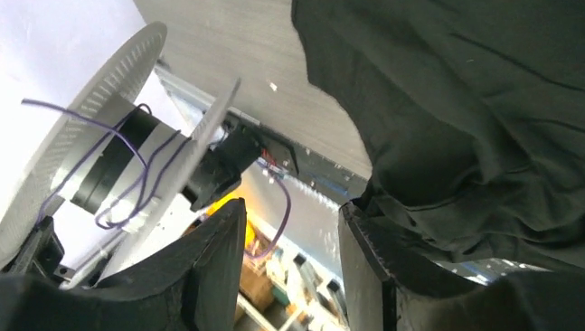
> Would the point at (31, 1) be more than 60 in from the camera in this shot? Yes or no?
no
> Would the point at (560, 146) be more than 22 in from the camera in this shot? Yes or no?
no
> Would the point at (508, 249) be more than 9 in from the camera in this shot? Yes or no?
yes
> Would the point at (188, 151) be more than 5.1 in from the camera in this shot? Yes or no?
yes
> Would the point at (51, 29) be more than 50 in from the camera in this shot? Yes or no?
no
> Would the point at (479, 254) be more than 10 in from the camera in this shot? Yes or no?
yes
